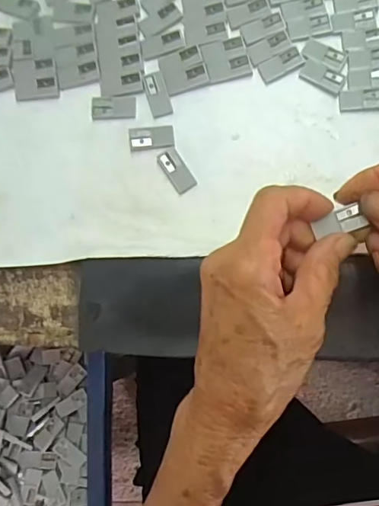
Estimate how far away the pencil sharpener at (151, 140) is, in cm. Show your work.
Endpoints: (129, 140), (174, 136)
Real size ≈ 2.9 cm
Size in the image = √((174 − 129)² + (140 − 136)²) = 45 px
Focal length ≈ 470 px
Distance from the camera = focal length × real size / size in the image = 470 × 2.9 / 45 = 30.3 cm
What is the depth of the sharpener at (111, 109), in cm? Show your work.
Endpoints: (91, 109), (136, 107)
Real size ≈ 2.9 cm
Size in the image = √((136 − 91)² + (109 − 107)²) = 45 px
Distance from the camera = focal length × real size / size in the image = 470 × 2.9 / 45 = 30.3 cm
